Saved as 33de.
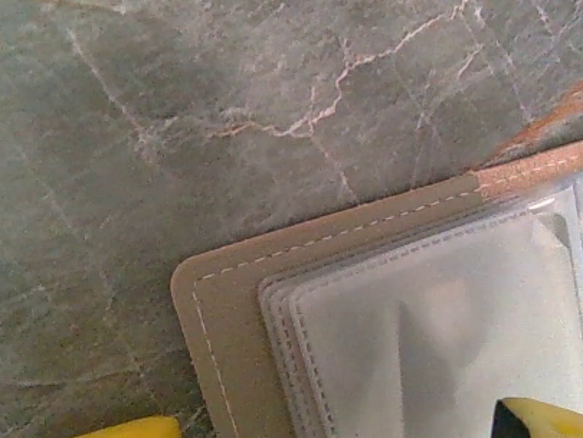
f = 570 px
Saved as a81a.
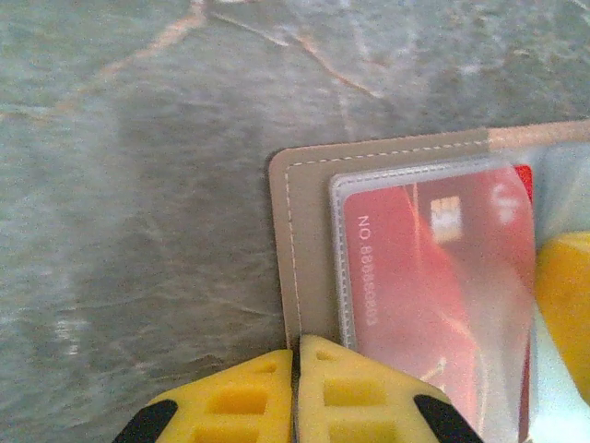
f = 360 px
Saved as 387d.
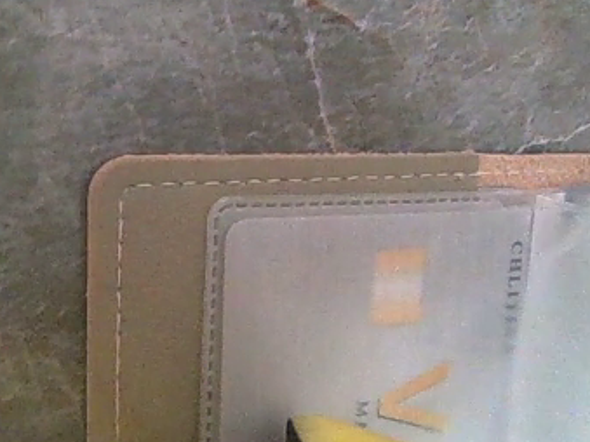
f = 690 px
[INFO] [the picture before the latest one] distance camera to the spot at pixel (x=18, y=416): 0.08 m.
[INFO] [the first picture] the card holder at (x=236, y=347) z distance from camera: 0.10 m.
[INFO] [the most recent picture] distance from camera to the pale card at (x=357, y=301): 0.10 m.
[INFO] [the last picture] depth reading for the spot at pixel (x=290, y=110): 0.09 m.
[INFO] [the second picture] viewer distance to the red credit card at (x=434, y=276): 0.10 m.
